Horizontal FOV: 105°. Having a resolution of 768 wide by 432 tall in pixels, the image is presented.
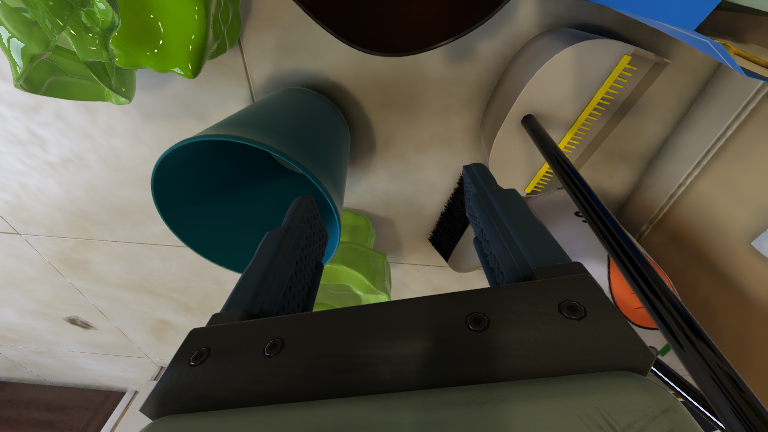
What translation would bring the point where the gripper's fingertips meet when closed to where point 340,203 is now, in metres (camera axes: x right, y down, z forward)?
(-0.063, -0.011, 0.254)

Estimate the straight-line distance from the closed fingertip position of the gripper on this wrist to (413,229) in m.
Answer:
0.60

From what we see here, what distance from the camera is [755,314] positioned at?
414 millimetres

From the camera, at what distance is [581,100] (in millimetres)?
399

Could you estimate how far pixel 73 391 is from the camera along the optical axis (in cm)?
168.3

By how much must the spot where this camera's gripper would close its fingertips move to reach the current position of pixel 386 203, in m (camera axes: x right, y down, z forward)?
(0.002, -0.023, 0.546)

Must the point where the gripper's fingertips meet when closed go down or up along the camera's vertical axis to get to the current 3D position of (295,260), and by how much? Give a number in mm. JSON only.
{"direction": "down", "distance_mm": 23}

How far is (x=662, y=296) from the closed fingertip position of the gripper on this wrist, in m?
0.19

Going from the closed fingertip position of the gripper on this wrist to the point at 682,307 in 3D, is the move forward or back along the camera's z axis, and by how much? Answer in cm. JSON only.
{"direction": "forward", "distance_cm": 3.0}

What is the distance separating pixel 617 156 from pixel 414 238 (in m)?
0.46

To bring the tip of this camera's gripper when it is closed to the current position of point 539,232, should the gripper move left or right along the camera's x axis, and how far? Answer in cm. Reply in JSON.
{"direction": "right", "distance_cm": 4.4}

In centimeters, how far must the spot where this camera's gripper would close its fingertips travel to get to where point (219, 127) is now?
29.2

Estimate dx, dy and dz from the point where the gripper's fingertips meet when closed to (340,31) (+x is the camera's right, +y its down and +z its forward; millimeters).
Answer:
(-44, -167, 125)

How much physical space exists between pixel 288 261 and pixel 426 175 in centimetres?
56.0

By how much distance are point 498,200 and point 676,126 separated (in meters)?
0.68

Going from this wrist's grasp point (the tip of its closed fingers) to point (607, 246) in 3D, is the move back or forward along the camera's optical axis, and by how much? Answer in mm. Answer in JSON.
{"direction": "forward", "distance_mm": 83}

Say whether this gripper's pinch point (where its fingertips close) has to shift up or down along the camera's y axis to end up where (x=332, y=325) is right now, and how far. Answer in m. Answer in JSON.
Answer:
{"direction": "down", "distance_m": 0.031}

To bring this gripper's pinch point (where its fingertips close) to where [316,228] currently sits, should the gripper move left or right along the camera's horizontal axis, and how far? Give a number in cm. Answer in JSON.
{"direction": "left", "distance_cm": 3.7}

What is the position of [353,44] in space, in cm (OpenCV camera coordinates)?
(-2.8, -15.7, 27.1)

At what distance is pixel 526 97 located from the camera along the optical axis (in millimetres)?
401
